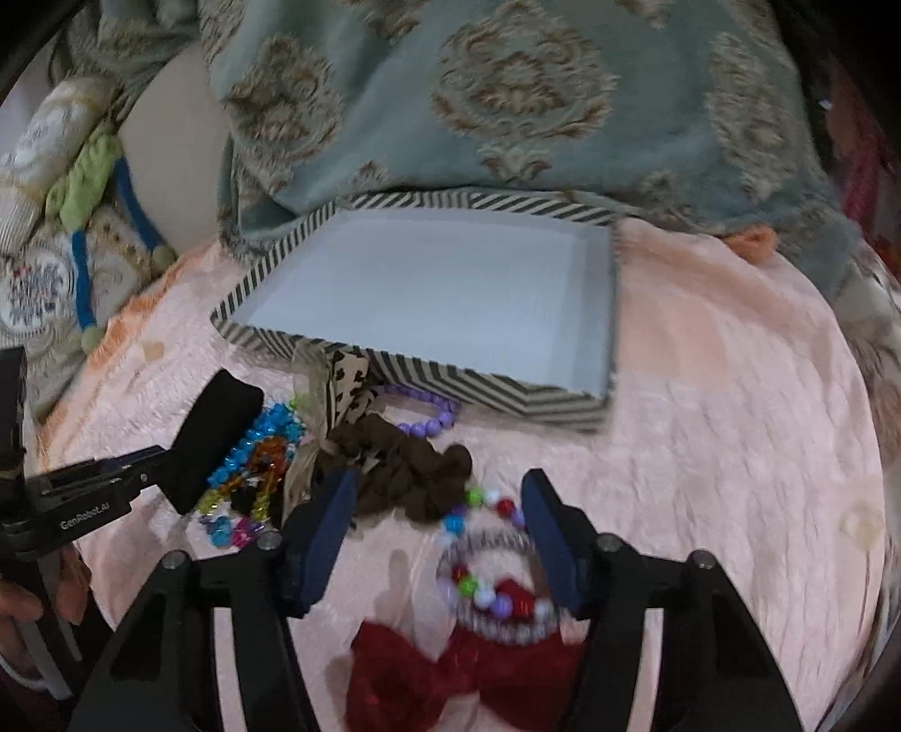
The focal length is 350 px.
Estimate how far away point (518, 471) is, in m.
0.176
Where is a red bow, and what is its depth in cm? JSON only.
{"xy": [523, 672], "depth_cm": 9.1}
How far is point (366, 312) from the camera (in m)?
0.281
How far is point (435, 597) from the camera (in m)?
0.139
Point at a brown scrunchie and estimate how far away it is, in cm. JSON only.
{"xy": [411, 476], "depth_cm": 16.4}
